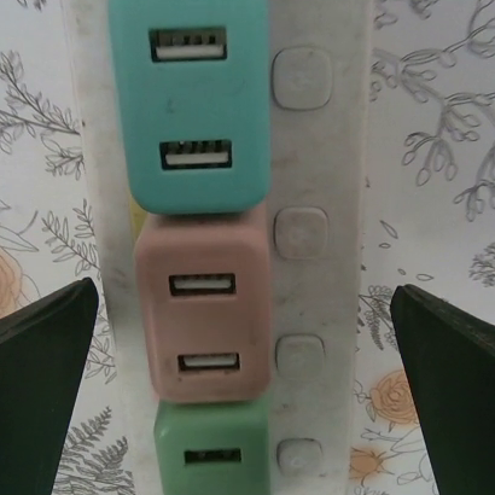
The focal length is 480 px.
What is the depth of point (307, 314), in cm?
14.7
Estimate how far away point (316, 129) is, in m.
0.13
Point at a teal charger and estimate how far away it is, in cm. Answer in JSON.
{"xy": [188, 88], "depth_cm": 8.0}
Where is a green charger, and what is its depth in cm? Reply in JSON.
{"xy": [210, 463], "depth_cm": 10.6}
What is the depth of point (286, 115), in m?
0.12
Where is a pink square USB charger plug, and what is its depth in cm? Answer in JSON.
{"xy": [204, 318], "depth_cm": 9.3}
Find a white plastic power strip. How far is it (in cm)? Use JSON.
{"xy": [325, 124], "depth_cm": 12.6}
